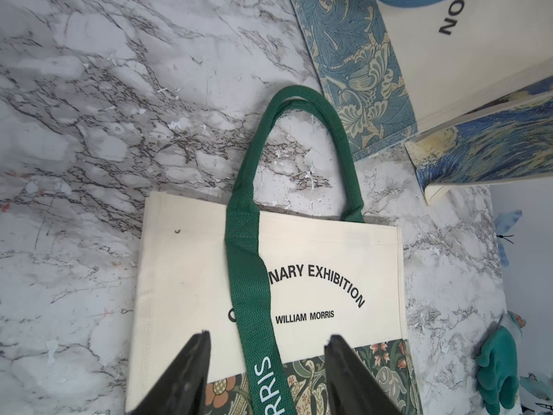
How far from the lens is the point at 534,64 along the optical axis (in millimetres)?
204

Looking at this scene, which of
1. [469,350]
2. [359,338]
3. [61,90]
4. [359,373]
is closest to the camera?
[359,373]

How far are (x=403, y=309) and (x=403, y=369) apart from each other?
8.2 centimetres

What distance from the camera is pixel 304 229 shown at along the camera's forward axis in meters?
0.290

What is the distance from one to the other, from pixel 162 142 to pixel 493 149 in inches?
19.03

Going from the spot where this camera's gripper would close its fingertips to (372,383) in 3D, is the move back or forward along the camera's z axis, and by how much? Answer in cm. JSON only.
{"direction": "back", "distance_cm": 2.7}

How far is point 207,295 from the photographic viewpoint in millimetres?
214

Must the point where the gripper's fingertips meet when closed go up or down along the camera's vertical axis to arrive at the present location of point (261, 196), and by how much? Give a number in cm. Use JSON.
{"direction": "up", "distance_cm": 6.3}

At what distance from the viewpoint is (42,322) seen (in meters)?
0.156

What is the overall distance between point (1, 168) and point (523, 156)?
1.938 feet

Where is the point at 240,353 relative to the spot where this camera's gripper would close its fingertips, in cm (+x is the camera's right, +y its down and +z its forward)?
(-3.1, 8.2, 12.9)

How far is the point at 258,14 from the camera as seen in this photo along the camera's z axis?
0.313 meters

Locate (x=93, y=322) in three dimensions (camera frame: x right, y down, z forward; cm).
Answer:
(-14.2, 8.3, 17.1)

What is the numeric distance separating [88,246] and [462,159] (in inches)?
21.21

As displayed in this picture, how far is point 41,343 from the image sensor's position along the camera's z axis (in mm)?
154

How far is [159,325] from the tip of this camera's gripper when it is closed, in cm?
14.0

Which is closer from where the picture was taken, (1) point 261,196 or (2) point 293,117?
(1) point 261,196

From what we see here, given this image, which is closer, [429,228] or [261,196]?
[261,196]

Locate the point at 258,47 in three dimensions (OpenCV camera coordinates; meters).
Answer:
(-0.024, -0.193, 0.303)

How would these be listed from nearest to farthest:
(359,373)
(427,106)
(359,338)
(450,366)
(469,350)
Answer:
(359,373), (427,106), (359,338), (450,366), (469,350)

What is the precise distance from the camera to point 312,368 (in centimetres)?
26.4

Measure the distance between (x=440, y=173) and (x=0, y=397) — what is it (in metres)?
0.592

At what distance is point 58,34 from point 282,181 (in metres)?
0.242

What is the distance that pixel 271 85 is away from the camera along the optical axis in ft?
0.995

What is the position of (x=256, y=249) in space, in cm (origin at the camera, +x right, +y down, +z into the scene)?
(-2.1, 4.2, 24.4)

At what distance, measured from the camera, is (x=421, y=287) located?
16.05 inches

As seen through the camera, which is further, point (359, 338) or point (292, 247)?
point (359, 338)
